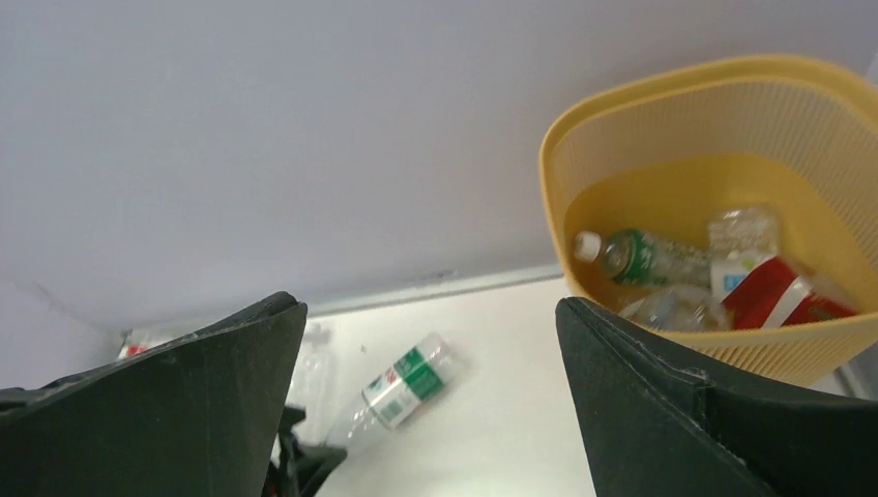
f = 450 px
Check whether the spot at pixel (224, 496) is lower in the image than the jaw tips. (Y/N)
Y.
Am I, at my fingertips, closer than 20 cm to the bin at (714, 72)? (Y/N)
N
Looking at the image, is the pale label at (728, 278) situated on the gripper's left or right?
Hmm, right.
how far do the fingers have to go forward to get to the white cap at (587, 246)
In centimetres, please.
Approx. 23.2 cm.
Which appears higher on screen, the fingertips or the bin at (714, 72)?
The bin at (714, 72) is higher in the camera image.
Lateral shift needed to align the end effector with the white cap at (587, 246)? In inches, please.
Looks like 6.6 in right.
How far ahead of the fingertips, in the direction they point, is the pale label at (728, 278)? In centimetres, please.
18.7 cm in the pointing direction.
